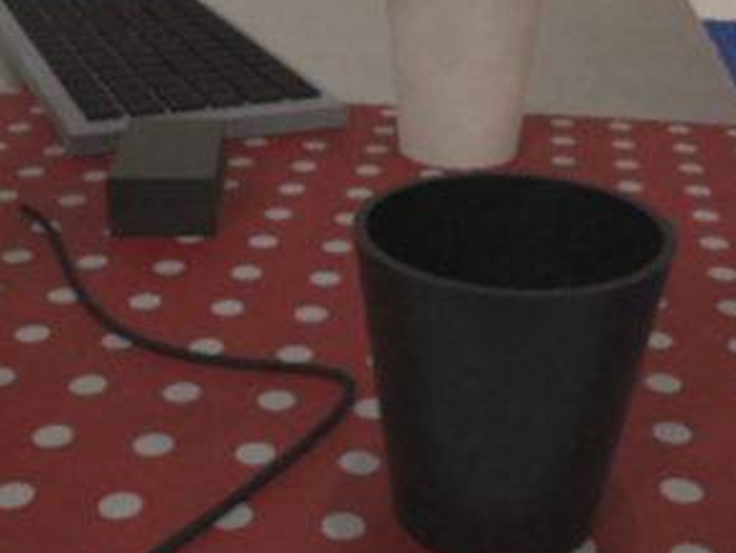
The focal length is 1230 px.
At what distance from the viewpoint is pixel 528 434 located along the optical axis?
0.268 metres

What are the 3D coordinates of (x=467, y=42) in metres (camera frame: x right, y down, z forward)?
(0.042, -0.098, 0.511)

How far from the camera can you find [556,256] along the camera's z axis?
315 millimetres

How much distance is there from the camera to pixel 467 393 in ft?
0.868

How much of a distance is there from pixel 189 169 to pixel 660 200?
19.5 cm

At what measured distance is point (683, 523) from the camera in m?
0.308

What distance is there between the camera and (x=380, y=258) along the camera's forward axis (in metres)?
0.264

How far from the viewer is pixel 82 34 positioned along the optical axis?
679mm

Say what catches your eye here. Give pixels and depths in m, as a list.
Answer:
- keyboard (148, 64): 0.626 m

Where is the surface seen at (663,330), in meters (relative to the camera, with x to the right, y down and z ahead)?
(0.097, 0.018, 0.404)

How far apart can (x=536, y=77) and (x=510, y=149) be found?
0.151 metres

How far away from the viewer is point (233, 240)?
465mm

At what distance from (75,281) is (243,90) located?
19.1 centimetres

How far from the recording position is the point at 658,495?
0.319 metres
